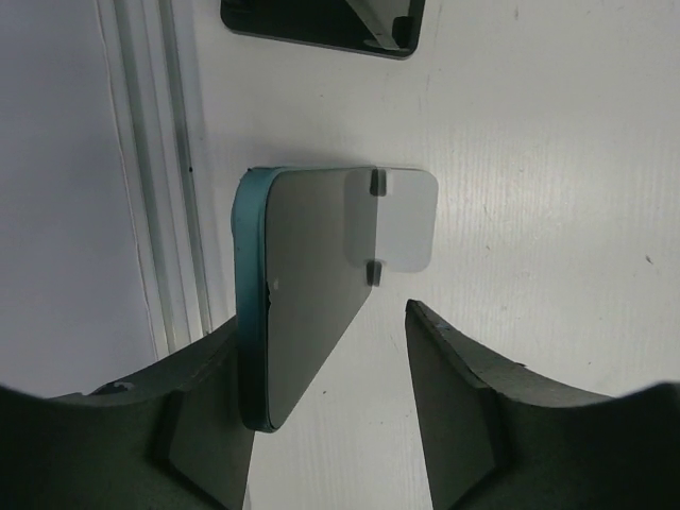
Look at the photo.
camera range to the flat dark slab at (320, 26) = 24 cm
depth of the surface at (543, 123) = 26 cm
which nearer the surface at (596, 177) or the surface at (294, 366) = the surface at (294, 366)
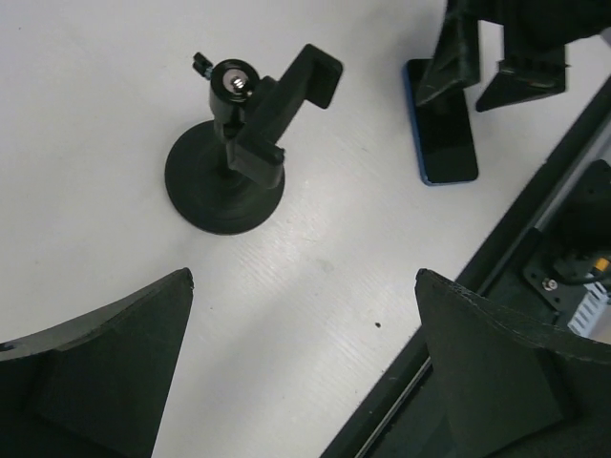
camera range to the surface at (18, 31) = 34 cm
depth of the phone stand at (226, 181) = 35 cm
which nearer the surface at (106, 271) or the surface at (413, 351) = the surface at (106, 271)
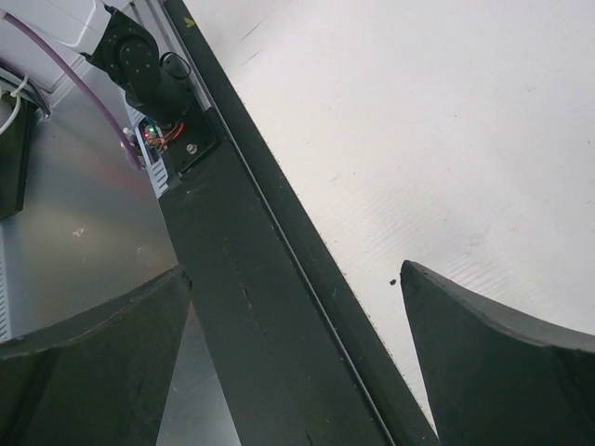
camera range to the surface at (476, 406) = 9 cm
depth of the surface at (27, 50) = 64 cm
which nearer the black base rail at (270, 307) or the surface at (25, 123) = the black base rail at (270, 307)
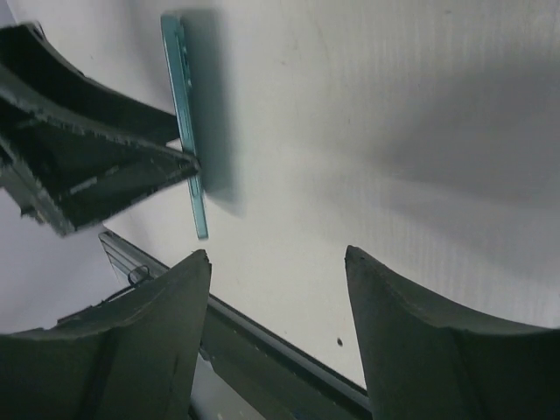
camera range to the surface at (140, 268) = 58 cm
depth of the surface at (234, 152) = 24 cm
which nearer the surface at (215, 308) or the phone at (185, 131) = the phone at (185, 131)
